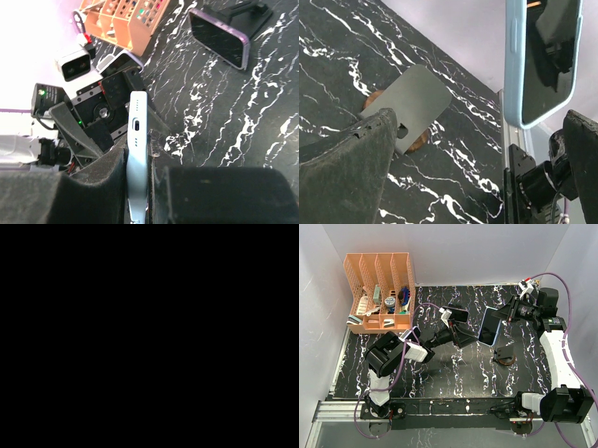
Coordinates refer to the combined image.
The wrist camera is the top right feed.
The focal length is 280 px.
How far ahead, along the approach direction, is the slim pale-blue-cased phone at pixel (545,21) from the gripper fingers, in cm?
Approximately 4.2 centimetres.

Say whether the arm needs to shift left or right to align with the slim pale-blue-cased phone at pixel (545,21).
My answer: right.

